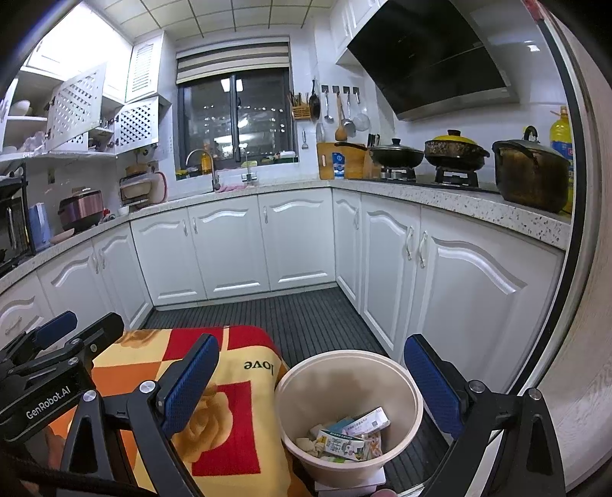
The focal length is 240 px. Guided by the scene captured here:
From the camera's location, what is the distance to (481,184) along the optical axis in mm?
842

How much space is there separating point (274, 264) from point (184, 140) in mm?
1459

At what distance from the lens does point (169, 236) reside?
1.331 m

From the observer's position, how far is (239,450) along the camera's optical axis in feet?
0.715

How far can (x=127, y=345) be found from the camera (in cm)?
39.9

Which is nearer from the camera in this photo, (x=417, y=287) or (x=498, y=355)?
(x=498, y=355)

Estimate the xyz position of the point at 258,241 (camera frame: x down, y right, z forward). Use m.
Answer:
(-0.191, -0.315, 1.466)

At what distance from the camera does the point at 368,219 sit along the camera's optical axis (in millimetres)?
979

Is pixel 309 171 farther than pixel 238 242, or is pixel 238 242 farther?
pixel 309 171

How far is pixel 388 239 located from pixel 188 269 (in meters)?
1.255

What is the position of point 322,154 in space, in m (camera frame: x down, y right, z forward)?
(-0.832, 0.102, 1.526)

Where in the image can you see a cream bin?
[411,386]

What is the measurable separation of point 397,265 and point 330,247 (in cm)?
79.7

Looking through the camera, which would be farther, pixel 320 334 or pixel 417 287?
pixel 320 334

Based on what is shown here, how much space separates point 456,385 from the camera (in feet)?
0.236

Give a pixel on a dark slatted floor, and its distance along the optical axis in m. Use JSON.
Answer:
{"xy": [306, 317], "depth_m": 1.376}

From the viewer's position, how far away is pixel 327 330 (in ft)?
4.075

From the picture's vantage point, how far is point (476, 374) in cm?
43.1

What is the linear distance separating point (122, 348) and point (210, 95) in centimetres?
220.3
